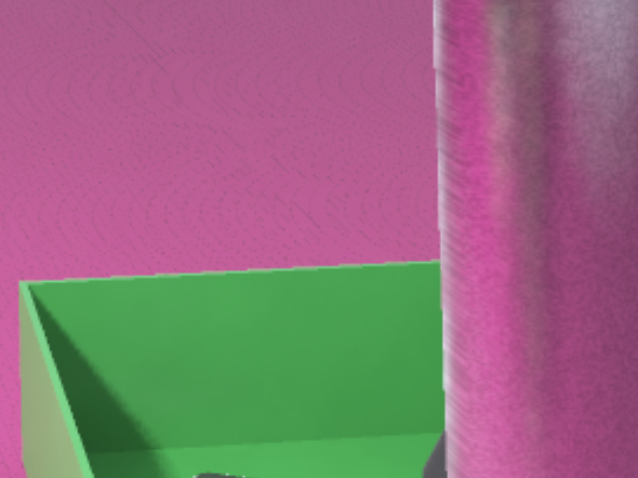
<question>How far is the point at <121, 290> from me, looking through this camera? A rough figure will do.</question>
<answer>Looks like 1.4 m.</answer>
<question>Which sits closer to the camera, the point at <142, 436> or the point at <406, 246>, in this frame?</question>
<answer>It looks like the point at <142, 436> is nearer.</answer>
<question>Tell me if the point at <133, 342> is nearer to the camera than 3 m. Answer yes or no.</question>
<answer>Yes</answer>
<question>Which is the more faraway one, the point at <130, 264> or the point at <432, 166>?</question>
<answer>That would be the point at <432, 166>.</answer>
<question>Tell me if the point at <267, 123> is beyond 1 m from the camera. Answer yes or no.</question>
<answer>Yes</answer>
